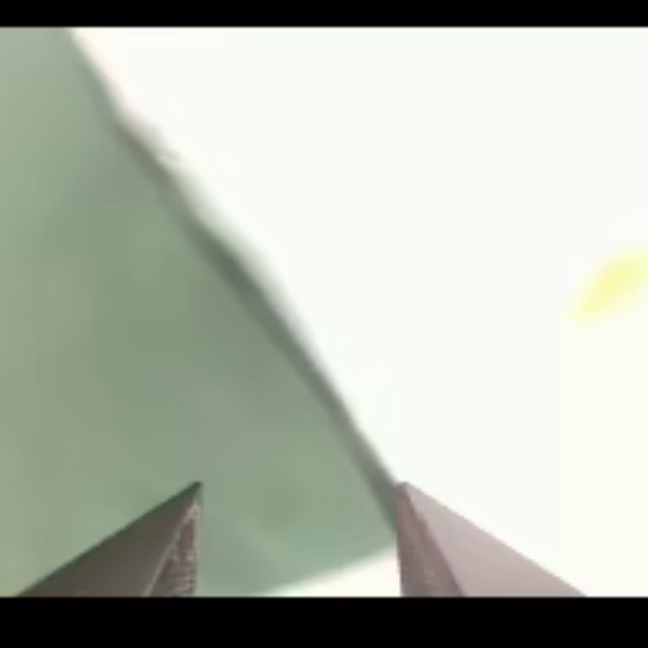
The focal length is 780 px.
Operator: Checking: how far is the surface at (x=184, y=524) from the surface at (x=286, y=120) (mm)? Answer in a sentence.
Robot: The distance is about 133 millimeters.
Operator: Which is closest to the camera between the surface at (x=605, y=130) and the surface at (x=286, y=120)? Answer in a sentence.
Robot: The nearer one is the surface at (x=605, y=130).
Operator: Checking: how far is the surface at (x=554, y=483) from my camera right now (mm)? Tell me briefly.
Robot: Around 234 millimeters.
Operator: From where this photo was taken, how far away is the surface at (x=449, y=110) (mm)? Answer in a sentence.
Robot: It's 220 millimeters away.
Operator: How long would a straight line from the surface at (x=432, y=273) to the surface at (x=554, y=483) be (mm)? Tell me briefly.
Robot: About 73 millimeters.
Operator: camera to the surface at (x=432, y=273) distance pls
In mm, please. Answer in a sentence.
Robot: The depth is 234 millimeters.
